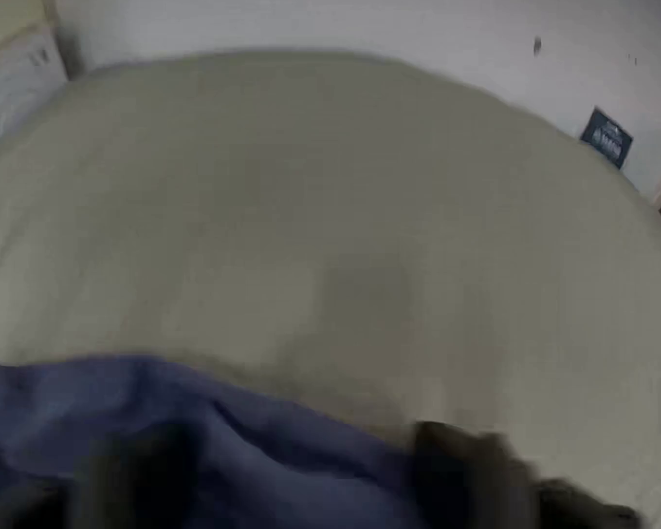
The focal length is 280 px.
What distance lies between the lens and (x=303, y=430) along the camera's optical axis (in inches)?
2.95

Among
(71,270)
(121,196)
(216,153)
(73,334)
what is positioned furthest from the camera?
(216,153)

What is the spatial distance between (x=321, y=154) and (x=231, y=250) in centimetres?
11.1

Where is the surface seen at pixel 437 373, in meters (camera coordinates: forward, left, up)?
(0.114, -0.050, -0.048)

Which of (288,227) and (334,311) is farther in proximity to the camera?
(288,227)

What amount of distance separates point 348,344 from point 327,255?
0.163 ft

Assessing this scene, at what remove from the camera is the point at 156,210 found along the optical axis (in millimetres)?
158

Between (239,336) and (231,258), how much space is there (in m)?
0.04

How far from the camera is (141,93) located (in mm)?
318

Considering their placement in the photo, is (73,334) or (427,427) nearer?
(427,427)

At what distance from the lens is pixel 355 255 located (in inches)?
5.85

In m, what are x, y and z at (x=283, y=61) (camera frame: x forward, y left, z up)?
(0.409, 0.074, 0.367)

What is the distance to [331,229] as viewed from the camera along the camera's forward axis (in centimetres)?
15.9

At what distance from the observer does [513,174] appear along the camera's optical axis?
235 millimetres

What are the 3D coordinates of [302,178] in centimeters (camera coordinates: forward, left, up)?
(18.6, 1.9, 6.0)

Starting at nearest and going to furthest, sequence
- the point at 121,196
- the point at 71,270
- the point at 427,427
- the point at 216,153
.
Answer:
the point at 427,427 → the point at 71,270 → the point at 121,196 → the point at 216,153

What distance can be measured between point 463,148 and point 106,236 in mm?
315

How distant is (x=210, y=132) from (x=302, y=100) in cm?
11.5

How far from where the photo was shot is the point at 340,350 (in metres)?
0.12

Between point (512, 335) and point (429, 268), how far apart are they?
6.1cm

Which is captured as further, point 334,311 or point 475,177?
point 475,177

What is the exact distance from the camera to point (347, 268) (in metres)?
0.14

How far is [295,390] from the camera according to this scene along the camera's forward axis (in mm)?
104
